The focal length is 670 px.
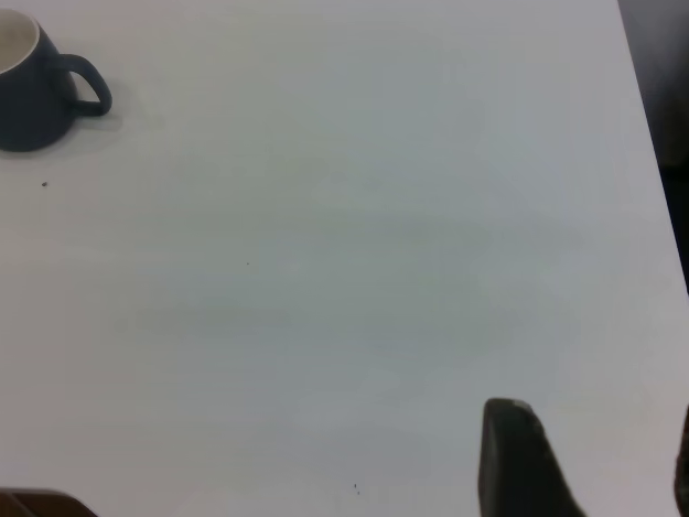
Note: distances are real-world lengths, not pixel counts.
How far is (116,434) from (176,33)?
1.284 feet

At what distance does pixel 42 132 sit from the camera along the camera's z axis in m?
0.57

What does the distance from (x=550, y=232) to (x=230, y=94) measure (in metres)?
0.31

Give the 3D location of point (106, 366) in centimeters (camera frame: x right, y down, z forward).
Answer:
(-17.4, 7.9, 49.2)

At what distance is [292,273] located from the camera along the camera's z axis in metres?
0.53

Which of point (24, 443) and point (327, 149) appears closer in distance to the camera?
point (24, 443)

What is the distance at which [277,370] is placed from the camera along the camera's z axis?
493 mm

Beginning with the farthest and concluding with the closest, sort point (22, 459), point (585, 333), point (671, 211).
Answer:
point (671, 211) → point (585, 333) → point (22, 459)

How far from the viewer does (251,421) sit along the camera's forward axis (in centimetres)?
47.4

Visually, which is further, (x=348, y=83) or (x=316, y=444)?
(x=348, y=83)

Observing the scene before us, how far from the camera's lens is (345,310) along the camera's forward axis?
519 mm

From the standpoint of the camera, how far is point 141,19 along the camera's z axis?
0.67 meters

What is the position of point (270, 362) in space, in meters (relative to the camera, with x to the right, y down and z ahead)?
(-0.055, 0.077, 0.496)

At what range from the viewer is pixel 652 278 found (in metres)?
0.54

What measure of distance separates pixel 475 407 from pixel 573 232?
177 millimetres

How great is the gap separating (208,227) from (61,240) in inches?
4.61

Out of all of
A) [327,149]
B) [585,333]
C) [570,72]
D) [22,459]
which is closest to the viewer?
[22,459]

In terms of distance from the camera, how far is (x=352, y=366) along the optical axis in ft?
1.63

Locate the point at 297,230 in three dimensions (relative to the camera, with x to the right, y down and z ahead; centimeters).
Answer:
(-3.9, -2.3, 55.3)

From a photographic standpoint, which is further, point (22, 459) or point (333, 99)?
point (333, 99)

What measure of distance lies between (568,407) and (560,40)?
37.3cm

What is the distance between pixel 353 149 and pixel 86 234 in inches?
9.26

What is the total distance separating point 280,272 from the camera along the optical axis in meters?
0.53
